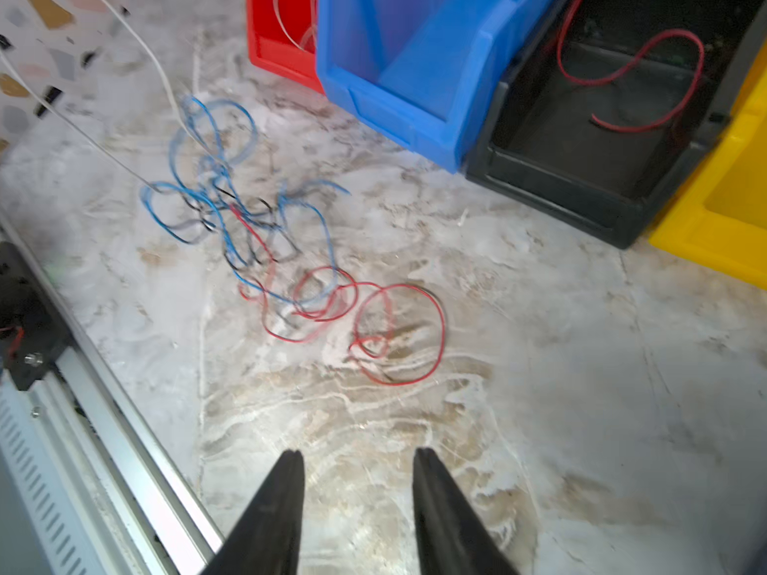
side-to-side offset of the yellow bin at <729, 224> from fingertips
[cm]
I'd say 21.5 cm right.
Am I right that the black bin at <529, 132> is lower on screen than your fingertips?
Nope.
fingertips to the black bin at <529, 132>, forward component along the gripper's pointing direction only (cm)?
Still 24.9 cm.
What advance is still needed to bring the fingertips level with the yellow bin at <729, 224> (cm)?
12.5 cm more.
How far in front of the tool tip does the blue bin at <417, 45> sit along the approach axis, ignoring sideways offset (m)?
0.352 m or so.
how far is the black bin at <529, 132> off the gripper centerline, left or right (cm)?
Something like 14.5 cm right.
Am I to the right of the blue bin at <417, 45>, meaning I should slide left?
Nope.
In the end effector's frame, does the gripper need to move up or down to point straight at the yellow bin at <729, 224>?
It's up in the gripper's frame.
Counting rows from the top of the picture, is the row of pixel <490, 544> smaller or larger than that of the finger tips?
The row number is larger for pixel <490, 544>.
